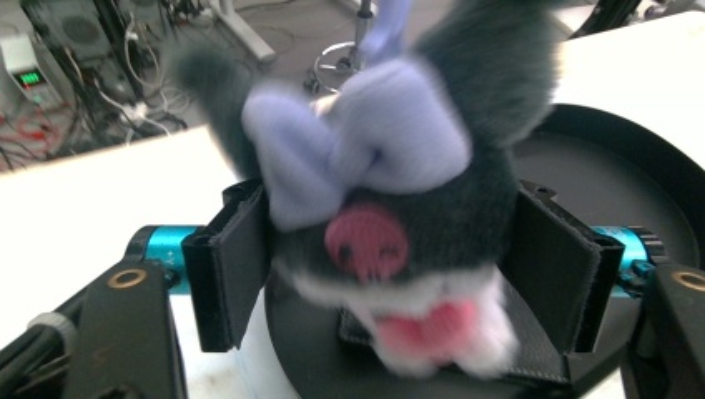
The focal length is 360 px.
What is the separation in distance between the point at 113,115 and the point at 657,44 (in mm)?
1352

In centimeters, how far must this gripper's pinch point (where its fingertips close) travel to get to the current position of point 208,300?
5.7

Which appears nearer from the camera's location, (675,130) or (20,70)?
(675,130)

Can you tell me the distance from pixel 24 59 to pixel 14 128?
21.7cm

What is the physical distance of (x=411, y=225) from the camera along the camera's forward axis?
8.8 centimetres

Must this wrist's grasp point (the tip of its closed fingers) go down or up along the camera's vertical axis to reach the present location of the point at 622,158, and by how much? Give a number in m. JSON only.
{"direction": "up", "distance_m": 0.038}

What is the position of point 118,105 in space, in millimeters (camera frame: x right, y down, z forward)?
(-745, -300, 1141)

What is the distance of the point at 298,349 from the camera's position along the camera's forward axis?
17.9 cm

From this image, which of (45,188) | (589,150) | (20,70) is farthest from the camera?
(20,70)

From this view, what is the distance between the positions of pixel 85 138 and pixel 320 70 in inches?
30.95

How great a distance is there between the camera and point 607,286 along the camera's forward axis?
0.07 m

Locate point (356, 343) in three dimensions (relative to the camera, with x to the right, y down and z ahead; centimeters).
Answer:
(0.2, 6.8, 17.0)

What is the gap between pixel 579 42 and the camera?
401 mm

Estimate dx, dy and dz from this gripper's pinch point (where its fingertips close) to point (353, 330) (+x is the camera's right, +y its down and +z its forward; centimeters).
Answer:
(-0.9, 5.5, 5.8)

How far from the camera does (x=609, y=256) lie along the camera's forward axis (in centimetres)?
7.0

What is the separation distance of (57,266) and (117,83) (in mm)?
1183

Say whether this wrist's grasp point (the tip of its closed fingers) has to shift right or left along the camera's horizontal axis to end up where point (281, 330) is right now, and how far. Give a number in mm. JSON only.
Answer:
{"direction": "left", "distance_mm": 46}

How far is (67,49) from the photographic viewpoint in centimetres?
102.4

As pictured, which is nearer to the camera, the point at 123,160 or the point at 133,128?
the point at 123,160

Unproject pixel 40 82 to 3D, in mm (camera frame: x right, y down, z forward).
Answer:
(-970, -365, 1114)

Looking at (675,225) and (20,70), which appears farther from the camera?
(20,70)

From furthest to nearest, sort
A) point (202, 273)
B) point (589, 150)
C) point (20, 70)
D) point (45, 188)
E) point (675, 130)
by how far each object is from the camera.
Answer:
1. point (20, 70)
2. point (675, 130)
3. point (589, 150)
4. point (45, 188)
5. point (202, 273)

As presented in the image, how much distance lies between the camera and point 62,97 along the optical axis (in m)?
1.17

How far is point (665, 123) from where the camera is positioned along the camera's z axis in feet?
1.04

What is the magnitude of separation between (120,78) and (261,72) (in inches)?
18.07

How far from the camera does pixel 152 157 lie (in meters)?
0.26

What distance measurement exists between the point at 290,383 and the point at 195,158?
17.0 centimetres
